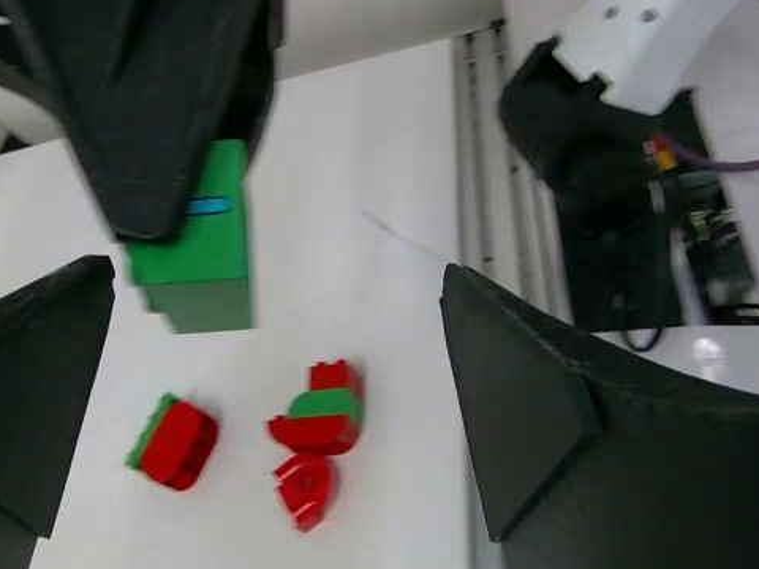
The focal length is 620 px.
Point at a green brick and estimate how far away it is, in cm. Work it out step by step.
Position in the image: (315, 403)
Edges: (294, 401), (360, 407)
Size in the image = sqrt((360 - 294)^2 + (407 - 401)^2) = 66 px
Actual size ≈ 4.8 cm
Distance = focal length * actual size / size in the image = 620 * 4.8 / 66 = 45.1 cm
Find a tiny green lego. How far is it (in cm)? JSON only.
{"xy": [192, 277], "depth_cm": 11.7}
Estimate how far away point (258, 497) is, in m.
0.453
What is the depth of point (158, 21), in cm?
13.6
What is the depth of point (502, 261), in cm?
49.1
